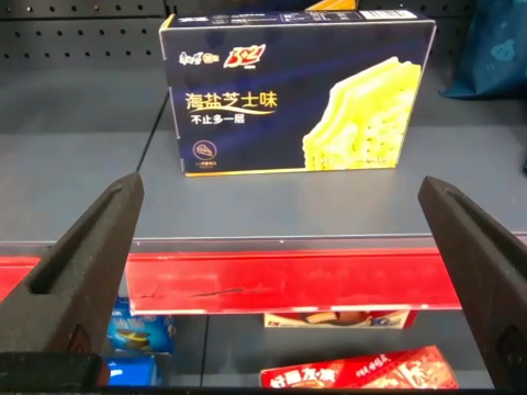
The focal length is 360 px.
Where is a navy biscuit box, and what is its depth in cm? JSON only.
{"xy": [292, 93], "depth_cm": 24.4}
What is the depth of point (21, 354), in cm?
5.9
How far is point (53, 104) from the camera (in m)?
0.373
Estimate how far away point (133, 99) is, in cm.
38.4
